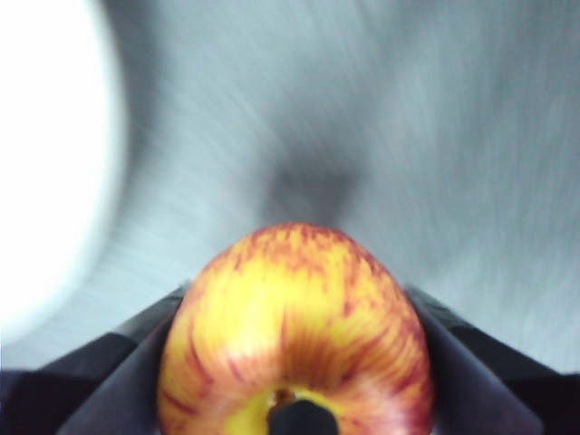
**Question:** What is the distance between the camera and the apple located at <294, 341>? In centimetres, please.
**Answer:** 8.1 centimeters.

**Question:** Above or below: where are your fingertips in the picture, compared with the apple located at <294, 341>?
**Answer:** Above.

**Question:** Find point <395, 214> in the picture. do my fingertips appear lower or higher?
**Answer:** Lower.

